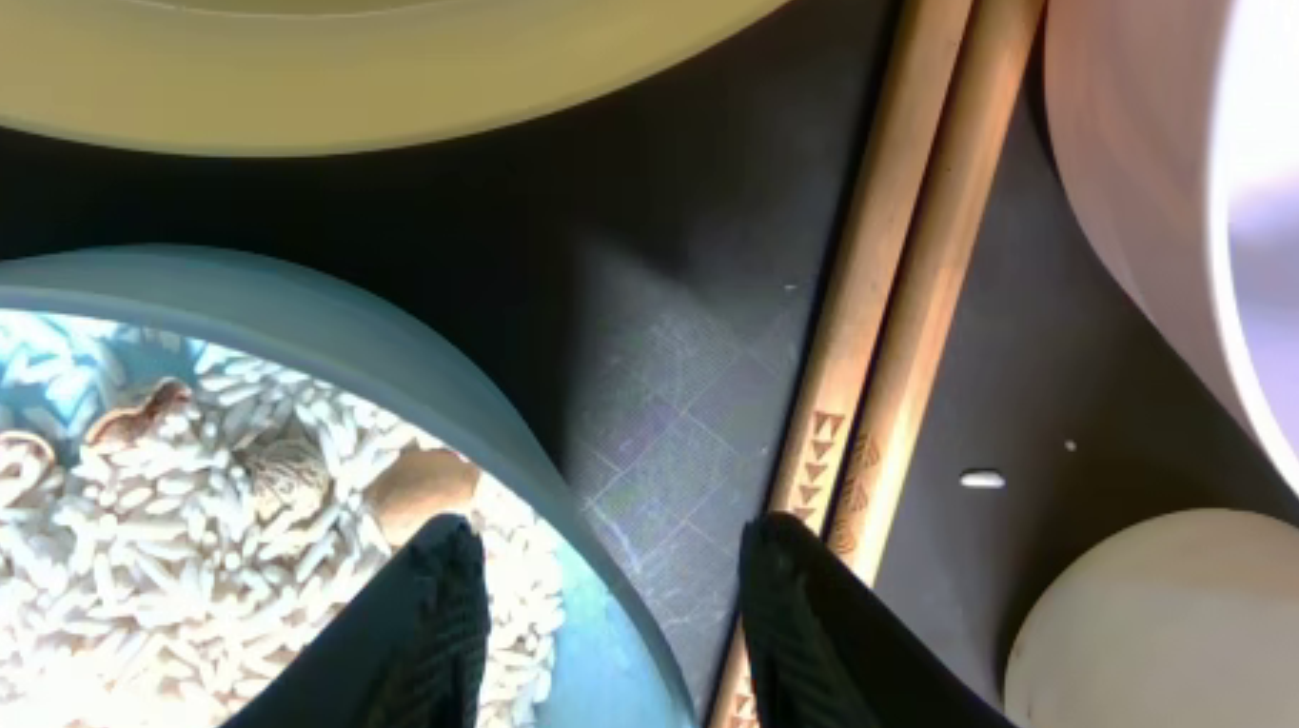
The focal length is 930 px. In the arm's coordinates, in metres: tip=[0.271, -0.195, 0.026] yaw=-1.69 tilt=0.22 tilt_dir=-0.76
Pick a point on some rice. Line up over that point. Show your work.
Rice: at (104, 603)
Going straight down, the gripper lands at: (566, 420)
Offset right in the picture: about -0.056 m
Offset up in the picture: about -0.014 m
Picture right, in the arm's axes = (cos(yaw), sin(yaw)) = (cos(-1.69), sin(-1.69)) = (-0.119, -0.993)
Picture up, in the arm's axes = (-sin(yaw), cos(yaw)) = (0.993, -0.119)
Move = offset right * picture right + offset up * picture up = -0.056 * (-0.119, -0.993) + (-0.014) * (0.993, -0.119) = (-0.007, 0.057) m
New position = tip + move = (0.271, -0.195) + (-0.007, 0.057) = (0.264, -0.138) m
Distance to move = sqrt((-0.007)^2 + 0.057^2) = 0.057 m
Lined up to begin with (within 0.02 m)? 0.057 >= 0.02, so no
